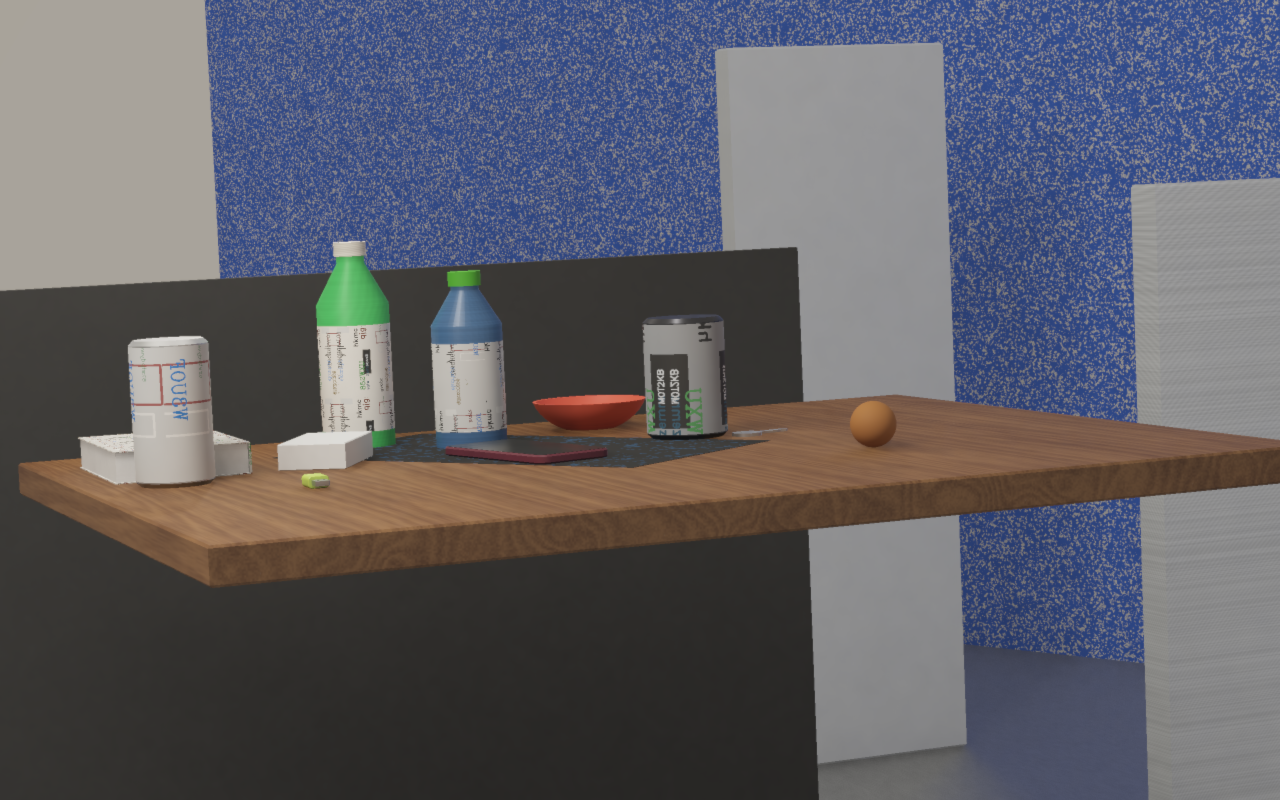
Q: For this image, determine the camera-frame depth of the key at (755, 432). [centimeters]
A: About 255 cm
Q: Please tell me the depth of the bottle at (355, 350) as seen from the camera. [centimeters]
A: About 258 cm
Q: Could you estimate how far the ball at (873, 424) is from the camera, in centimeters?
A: About 238 cm
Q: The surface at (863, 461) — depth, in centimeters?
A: About 229 cm
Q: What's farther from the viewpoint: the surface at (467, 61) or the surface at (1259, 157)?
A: The surface at (467, 61)
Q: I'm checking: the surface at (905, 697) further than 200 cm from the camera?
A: Yep
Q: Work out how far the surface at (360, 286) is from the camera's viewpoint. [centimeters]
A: About 259 cm
